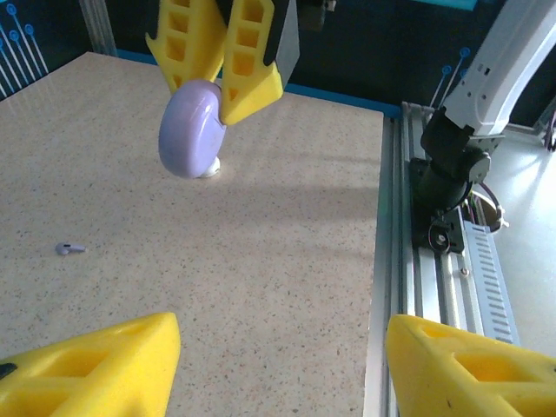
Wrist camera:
Which is closer: pixel (388,159), pixel (227,262)?
Looking at pixel (388,159) and pixel (227,262), what sits nearer the lens is pixel (227,262).
Which is closer: pixel (48,391), pixel (334,262)?
Looking at pixel (48,391) and pixel (334,262), what sits nearer the lens is pixel (48,391).
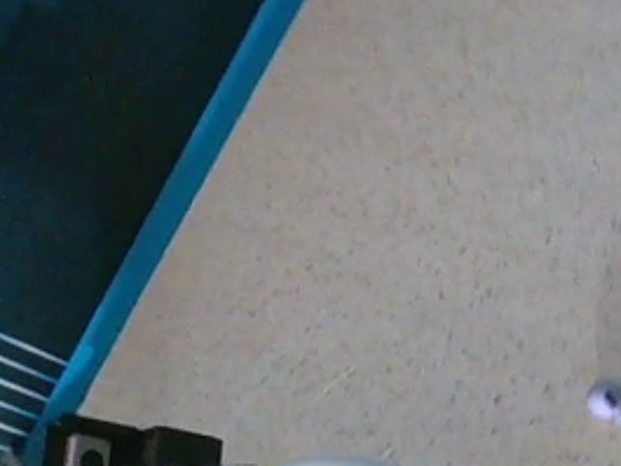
Which is closer: pixel (134,284), pixel (408,190)?
Looking at pixel (134,284) and pixel (408,190), what sits nearer the lens is pixel (408,190).
Which is closer: pixel (565,357), pixel (64,87)?
Looking at pixel (565,357) and pixel (64,87), what sits nearer the lens is pixel (565,357).
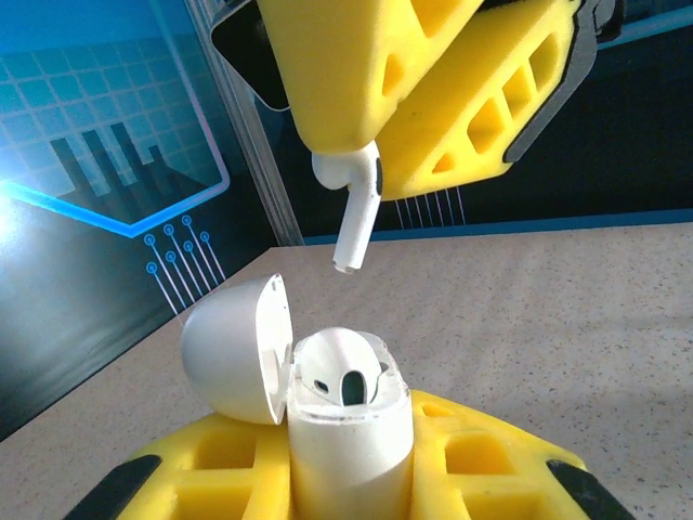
Which is closer: pixel (472,191), pixel (274,313)?
Looking at pixel (472,191) and pixel (274,313), what sits nearer the lens is pixel (274,313).
Which is closer: pixel (171,37), pixel (429,376)?
Looking at pixel (171,37) and pixel (429,376), what sits nearer the lens is pixel (429,376).
